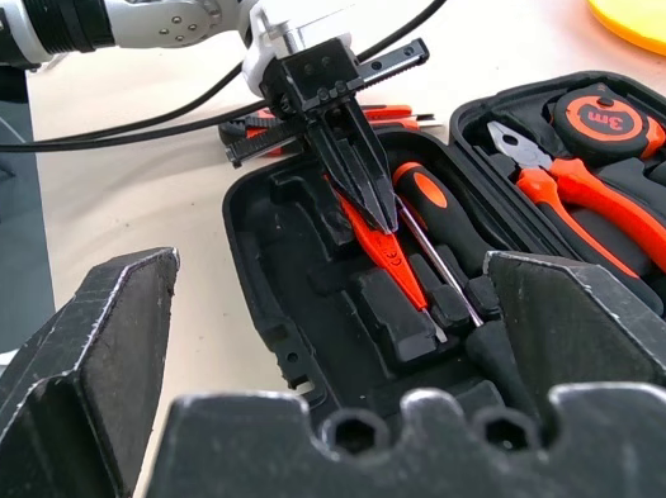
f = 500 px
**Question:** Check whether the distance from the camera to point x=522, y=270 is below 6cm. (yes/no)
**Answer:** no

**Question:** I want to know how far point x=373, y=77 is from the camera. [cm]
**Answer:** approx. 26.3cm

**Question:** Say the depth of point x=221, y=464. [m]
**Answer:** approx. 0.044m

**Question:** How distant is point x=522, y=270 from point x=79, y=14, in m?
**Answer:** approx. 0.265m

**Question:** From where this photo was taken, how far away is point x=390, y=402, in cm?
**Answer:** approx. 22.7cm

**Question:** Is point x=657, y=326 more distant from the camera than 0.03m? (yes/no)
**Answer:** yes

